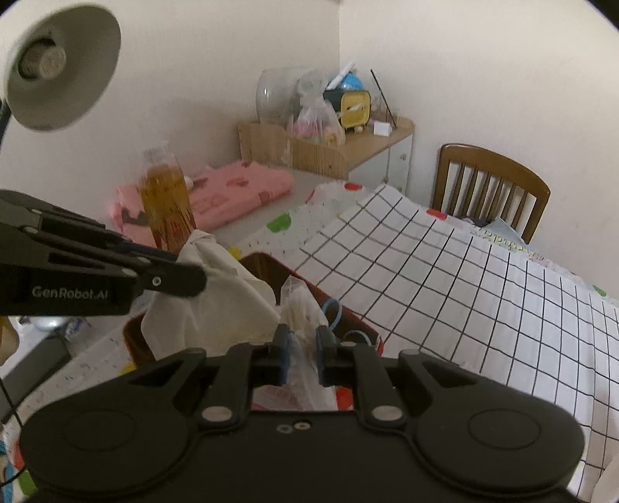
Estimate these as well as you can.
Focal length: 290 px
is the spot at pixel 525,166 behind the spot at pixel 377,262 depth-wise
Write 1 for yes and 0 for no.

1

Which object, the spot at pixel 352,114 or the spot at pixel 163,95, has more distance to the camera?

the spot at pixel 352,114

Looking at this photo, is the spot at pixel 457,271 or the spot at pixel 395,159 farther from where the picture was taken?

the spot at pixel 395,159

